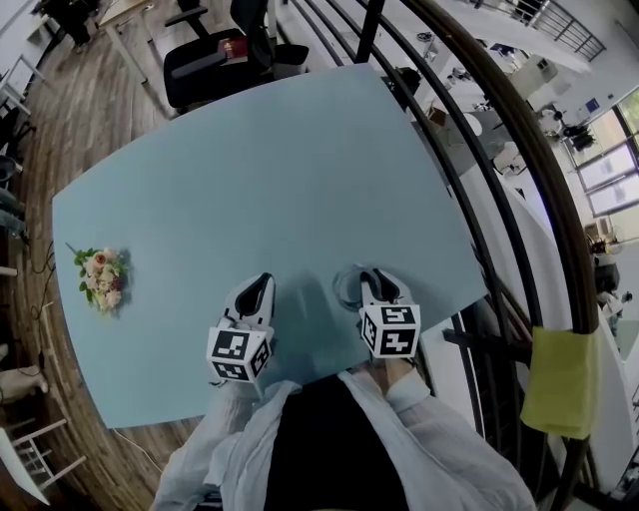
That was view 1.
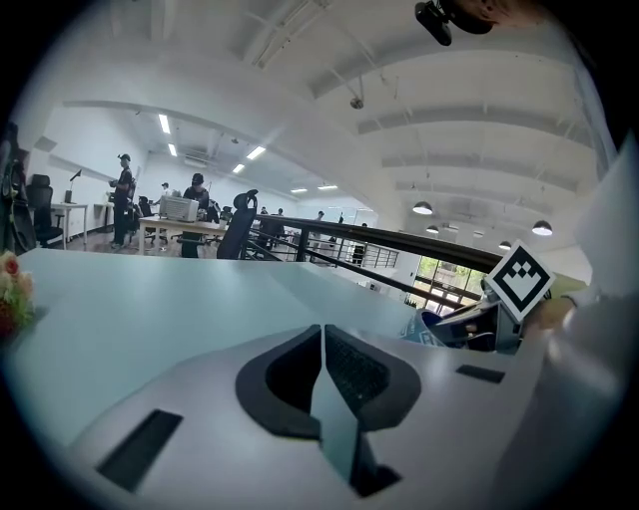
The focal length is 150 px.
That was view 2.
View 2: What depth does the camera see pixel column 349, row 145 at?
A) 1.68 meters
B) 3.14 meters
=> B
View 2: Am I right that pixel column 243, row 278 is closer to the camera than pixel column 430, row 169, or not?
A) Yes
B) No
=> A
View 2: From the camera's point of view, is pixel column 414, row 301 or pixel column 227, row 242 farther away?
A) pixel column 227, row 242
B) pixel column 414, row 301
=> B
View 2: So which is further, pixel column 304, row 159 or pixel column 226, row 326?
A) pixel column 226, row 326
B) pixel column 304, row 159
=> B
